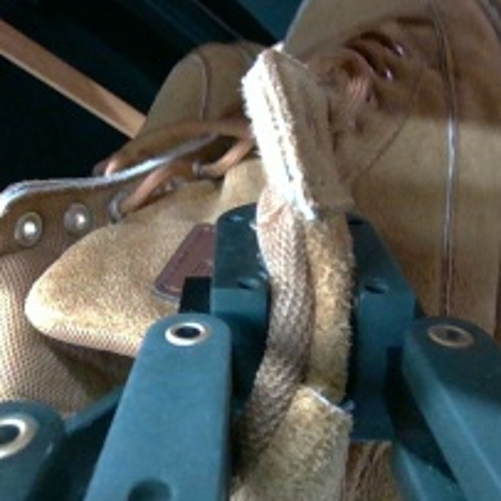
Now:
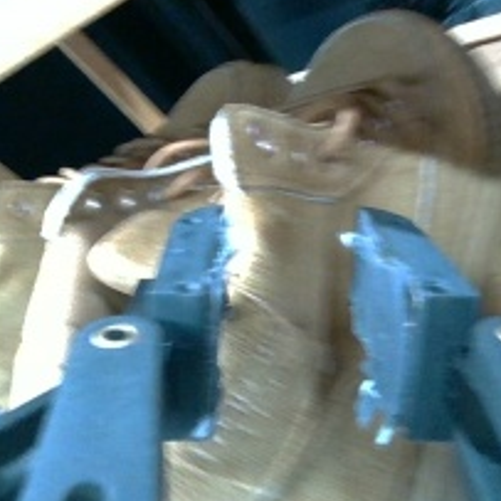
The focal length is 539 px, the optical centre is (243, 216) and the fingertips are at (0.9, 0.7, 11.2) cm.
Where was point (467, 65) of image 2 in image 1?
out of view
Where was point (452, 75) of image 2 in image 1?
[462, 6]
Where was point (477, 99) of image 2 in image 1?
[498, 31]
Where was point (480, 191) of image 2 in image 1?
out of view
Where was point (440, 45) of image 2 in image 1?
out of view
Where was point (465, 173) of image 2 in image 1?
[499, 128]
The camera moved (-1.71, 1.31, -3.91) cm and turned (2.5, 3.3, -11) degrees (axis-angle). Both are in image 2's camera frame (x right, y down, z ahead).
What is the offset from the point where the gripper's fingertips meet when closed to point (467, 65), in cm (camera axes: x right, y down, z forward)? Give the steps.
In image 1: out of view, so can't triangulate
Depth by eye ≈ 22.9 cm
Right of the camera = (x - centre x) * depth / focal length = (467 - 243) * 22.9 / 539 = 9.5 cm
Down from the camera = (y - centre y) * depth / focal length = (65 - 216) * 22.9 / 539 = -6.4 cm
From the fingertips = (right, down, depth) - fingertips = (9.5, -6.4, 22.9) - (0.9, 0.7, 11.2) = (8.6, -7.1, 11.7) cm
Would closing now pinch that exact spot? no
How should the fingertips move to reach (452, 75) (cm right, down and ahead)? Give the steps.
In image 1: (462, 6)
Lens distortion: small
Corrected for the turn = (462, 6) rotated by (-2.5, -3.3, 11) degrees = (456, 78)
Parallax in x = 456 - 452 = 4 px, too small to triangulate
Depth by eye ≈ 23.0 cm
Right of the camera = (x - centre x) * depth / focal length = (452 - 243) * 23.0 / 539 = 8.9 cm
Down from the camera = (y - centre y) * depth / focal length = (75 - 216) * 23.0 / 539 = -6.0 cm
From the fingertips = (right, down, depth) - fingertips = (8.9, -6.0, 23.0) - (0.9, 0.7, 11.2) = (8.0, -6.7, 11.8) cm
Would closing now pinch that exact spot? no
